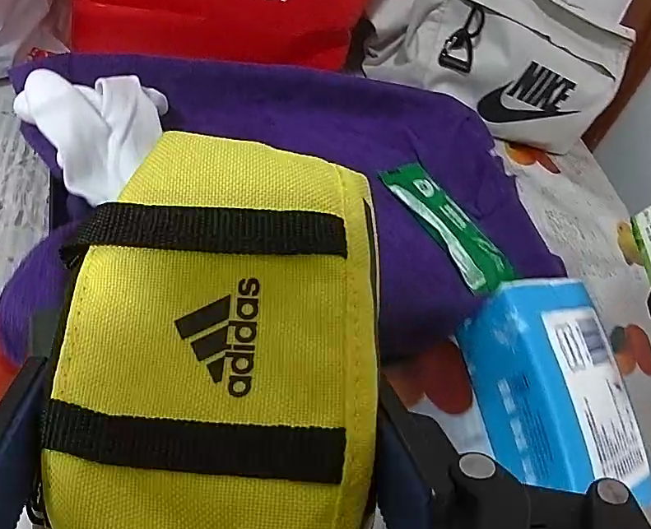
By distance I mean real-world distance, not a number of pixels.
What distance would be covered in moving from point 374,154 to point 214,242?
0.309 m

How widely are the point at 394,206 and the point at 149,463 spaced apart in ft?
0.987

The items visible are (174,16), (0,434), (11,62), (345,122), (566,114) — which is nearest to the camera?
(0,434)

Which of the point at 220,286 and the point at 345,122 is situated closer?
the point at 220,286

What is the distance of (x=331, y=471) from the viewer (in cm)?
8.8

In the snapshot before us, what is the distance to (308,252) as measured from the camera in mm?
104

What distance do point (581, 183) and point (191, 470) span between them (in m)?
0.580

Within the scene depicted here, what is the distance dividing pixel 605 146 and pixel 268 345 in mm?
808

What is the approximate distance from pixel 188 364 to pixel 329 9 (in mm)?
344

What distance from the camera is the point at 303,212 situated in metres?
0.109

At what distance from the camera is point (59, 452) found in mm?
80

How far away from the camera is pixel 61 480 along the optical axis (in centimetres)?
7.9

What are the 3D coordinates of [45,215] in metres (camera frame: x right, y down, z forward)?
(-0.154, -0.026, 0.250)

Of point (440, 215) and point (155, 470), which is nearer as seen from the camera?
point (155, 470)

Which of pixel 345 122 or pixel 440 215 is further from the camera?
pixel 345 122

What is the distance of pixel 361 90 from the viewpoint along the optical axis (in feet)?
1.300

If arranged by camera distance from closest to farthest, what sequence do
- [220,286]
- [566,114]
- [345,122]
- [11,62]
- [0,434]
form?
1. [0,434]
2. [220,286]
3. [11,62]
4. [345,122]
5. [566,114]

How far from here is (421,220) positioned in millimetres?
361

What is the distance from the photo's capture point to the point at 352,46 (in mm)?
479

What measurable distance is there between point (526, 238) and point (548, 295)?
0.099 meters

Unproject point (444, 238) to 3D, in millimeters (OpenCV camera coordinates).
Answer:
(85, -17, 353)

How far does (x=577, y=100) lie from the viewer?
0.483m

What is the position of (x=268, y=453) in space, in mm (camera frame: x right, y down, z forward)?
(-9, 34, 87)
